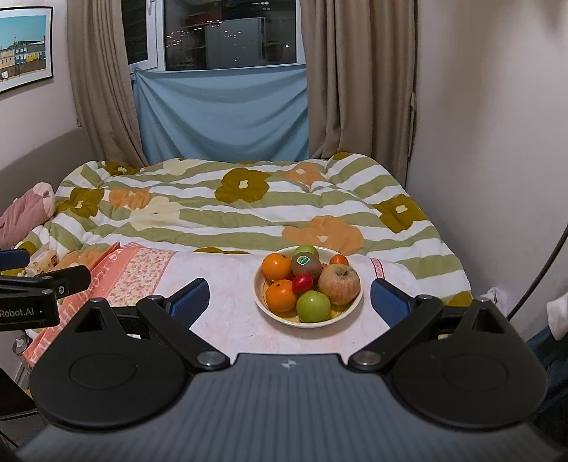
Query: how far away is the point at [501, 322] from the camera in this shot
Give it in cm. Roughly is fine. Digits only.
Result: 6
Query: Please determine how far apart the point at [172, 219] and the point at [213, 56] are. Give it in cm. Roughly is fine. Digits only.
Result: 111
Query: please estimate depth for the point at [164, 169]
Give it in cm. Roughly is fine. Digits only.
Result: 143
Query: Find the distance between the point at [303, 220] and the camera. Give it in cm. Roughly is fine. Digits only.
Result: 101
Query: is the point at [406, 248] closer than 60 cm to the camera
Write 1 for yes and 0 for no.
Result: 0
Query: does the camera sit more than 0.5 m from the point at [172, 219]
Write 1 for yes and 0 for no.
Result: 1
